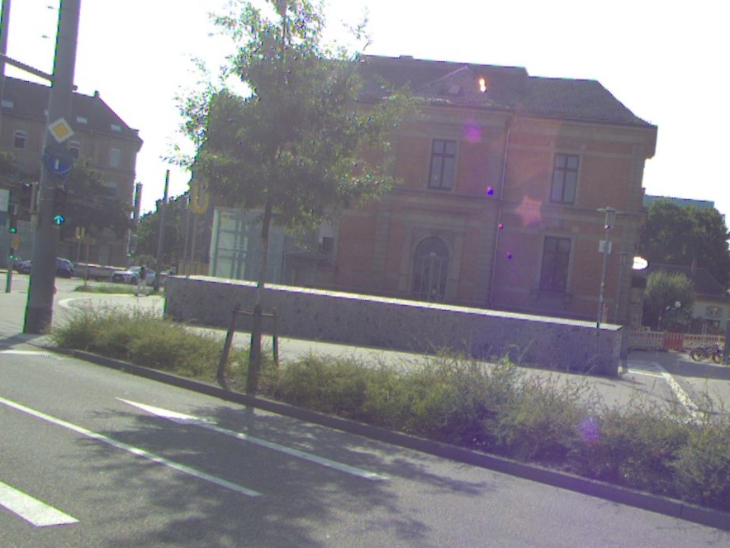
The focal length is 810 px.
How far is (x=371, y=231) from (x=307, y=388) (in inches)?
1254

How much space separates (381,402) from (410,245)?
3155 cm

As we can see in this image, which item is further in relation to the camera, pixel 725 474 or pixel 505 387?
pixel 505 387

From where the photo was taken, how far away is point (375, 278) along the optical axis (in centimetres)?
4209

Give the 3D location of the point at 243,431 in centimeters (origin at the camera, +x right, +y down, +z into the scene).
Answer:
(-132, 171, 947)

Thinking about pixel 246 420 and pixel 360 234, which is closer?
pixel 246 420

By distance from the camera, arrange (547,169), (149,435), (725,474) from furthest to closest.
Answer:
(547,169)
(149,435)
(725,474)

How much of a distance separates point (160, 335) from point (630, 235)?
28.7 meters

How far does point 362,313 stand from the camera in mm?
24297

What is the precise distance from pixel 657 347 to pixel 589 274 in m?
9.69

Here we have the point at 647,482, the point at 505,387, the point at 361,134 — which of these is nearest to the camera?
the point at 647,482

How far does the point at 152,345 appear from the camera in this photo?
14694 mm

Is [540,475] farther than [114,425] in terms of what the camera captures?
No

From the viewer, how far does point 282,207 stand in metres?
13.1

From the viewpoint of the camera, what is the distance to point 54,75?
1960 cm

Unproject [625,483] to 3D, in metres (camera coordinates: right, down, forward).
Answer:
(2.59, 2.02, 7.76)

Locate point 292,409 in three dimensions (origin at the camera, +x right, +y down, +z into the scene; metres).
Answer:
(-0.91, 1.72, 11.04)

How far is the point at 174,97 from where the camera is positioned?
522 inches

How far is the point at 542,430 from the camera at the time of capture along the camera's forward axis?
8732 mm

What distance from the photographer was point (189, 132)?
13.3m

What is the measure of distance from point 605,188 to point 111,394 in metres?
32.2

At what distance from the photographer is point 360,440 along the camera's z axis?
960 cm

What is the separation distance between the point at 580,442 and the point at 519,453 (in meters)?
0.84
